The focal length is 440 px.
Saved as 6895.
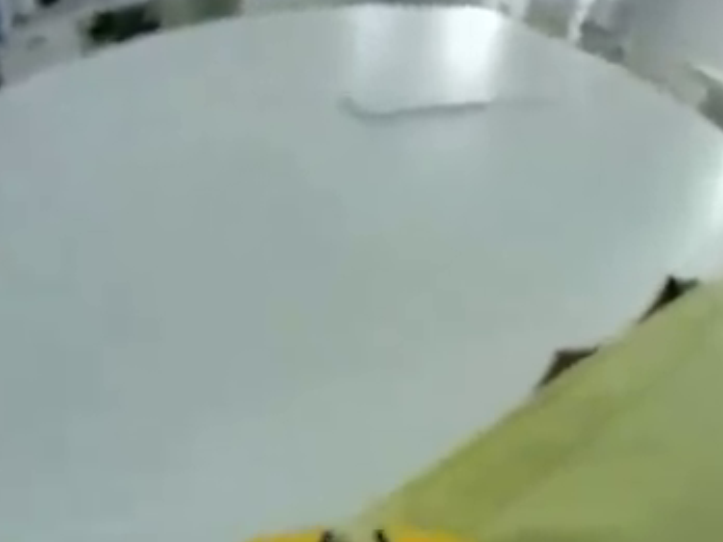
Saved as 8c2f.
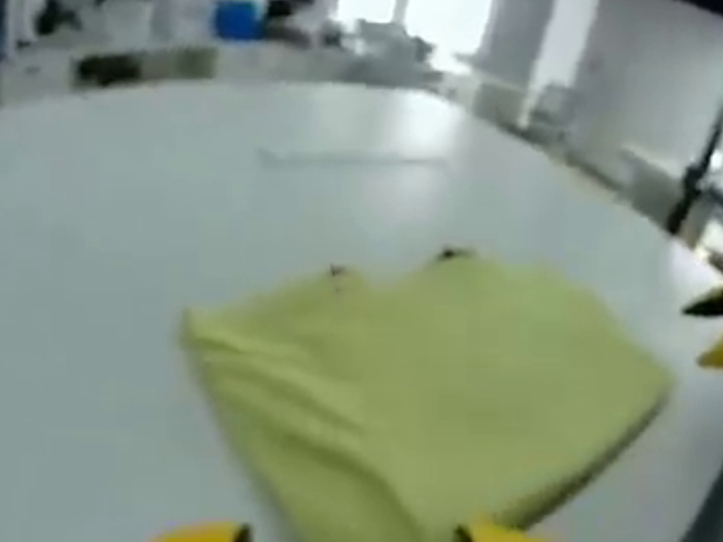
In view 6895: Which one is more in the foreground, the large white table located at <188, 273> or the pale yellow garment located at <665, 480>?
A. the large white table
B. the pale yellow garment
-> B.
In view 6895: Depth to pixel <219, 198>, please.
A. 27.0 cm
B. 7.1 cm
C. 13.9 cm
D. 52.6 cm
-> A.
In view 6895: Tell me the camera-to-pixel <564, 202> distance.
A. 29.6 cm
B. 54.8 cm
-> A.
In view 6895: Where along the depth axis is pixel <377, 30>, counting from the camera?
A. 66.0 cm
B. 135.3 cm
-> A.
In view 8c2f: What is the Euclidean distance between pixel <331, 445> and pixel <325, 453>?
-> 0.5 cm
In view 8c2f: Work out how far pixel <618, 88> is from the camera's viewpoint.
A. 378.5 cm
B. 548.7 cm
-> A.
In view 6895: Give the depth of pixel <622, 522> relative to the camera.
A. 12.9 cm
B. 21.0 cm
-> A.
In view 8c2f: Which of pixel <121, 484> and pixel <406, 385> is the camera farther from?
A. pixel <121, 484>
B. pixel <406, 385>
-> B.
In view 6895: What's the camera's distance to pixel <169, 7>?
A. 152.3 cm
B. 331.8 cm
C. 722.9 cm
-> B.
